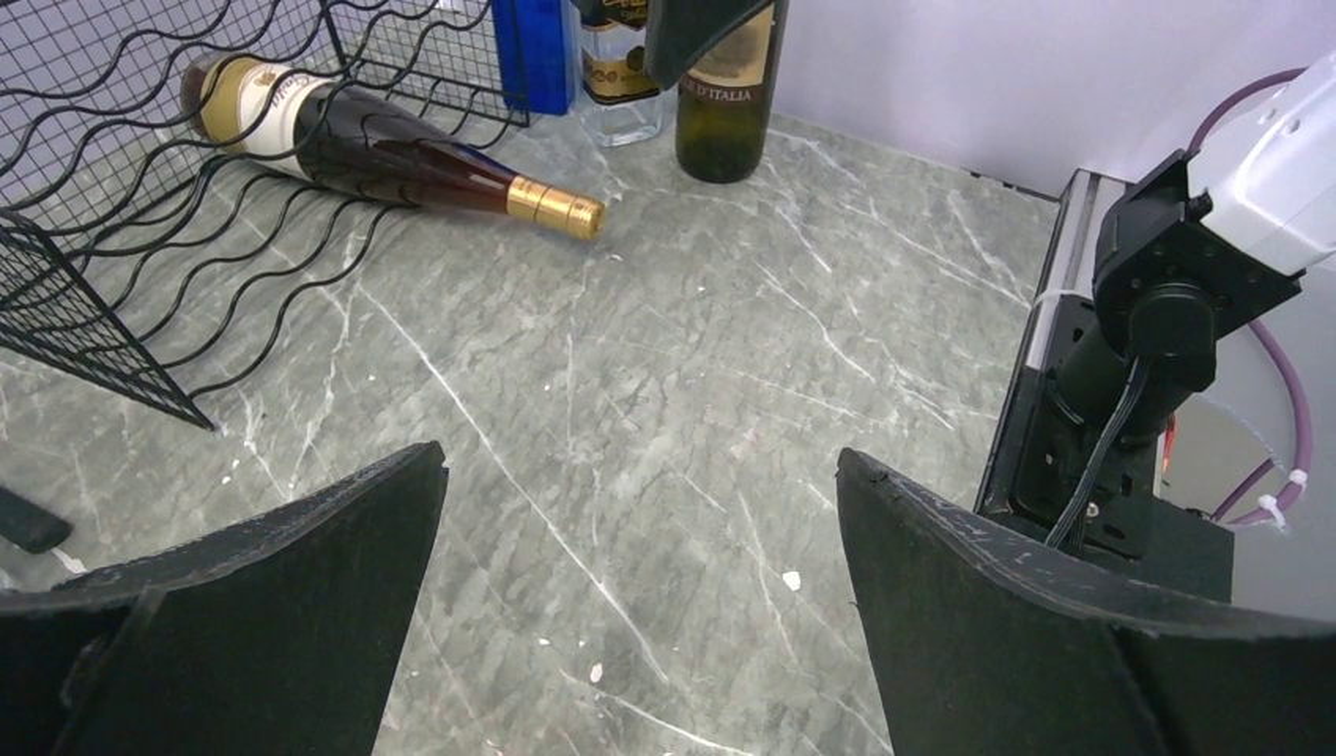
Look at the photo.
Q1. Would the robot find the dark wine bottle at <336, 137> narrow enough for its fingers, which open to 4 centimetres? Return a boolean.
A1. False

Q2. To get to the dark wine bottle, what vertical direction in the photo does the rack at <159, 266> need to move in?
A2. Up

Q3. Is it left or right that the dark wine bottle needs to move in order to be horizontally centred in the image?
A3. Right

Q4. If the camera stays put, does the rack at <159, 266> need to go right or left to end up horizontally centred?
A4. Right

